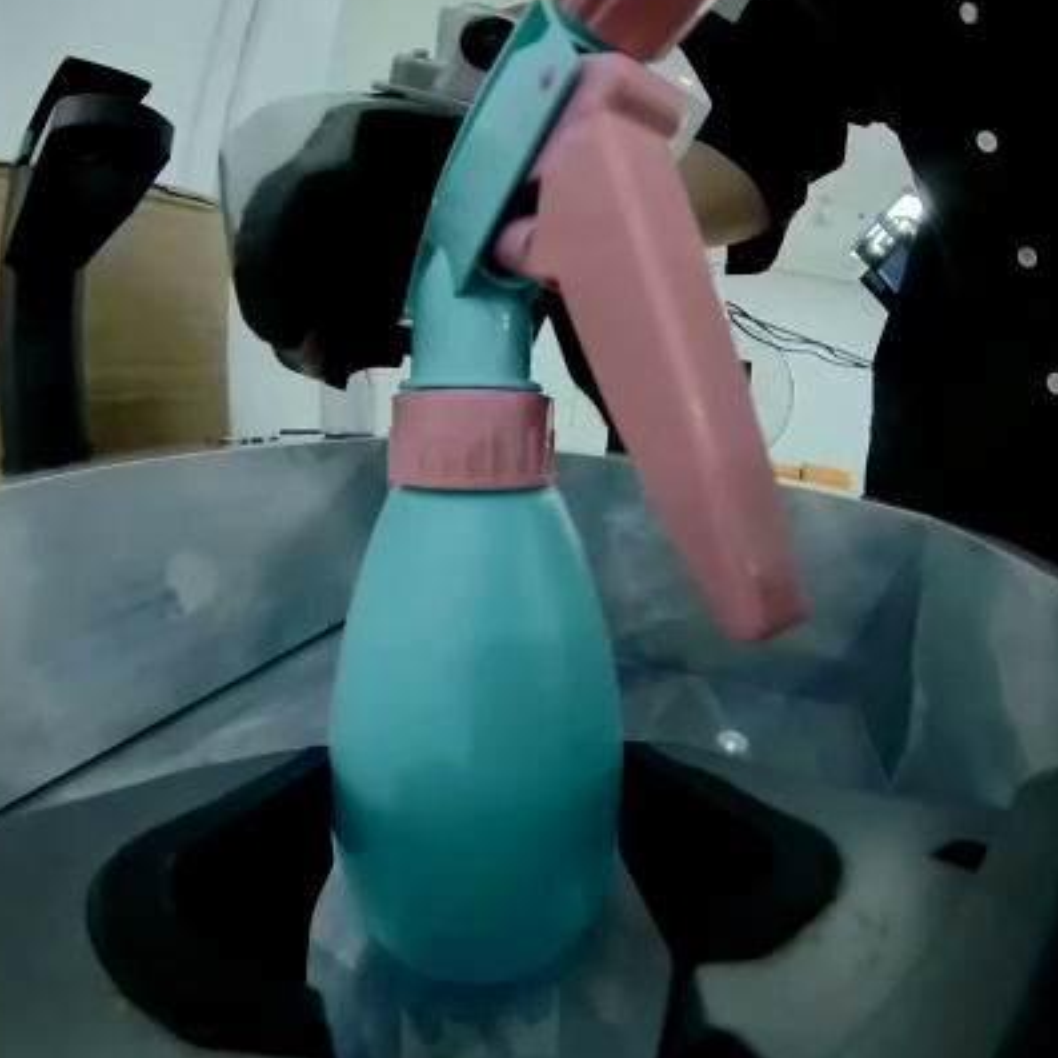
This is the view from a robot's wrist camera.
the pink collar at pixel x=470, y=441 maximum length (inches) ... 1.0
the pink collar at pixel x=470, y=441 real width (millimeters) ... 15
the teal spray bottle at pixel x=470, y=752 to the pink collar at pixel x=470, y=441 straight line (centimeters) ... 4.9
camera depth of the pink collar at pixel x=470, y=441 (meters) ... 0.060
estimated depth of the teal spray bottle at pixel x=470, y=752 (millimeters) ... 59
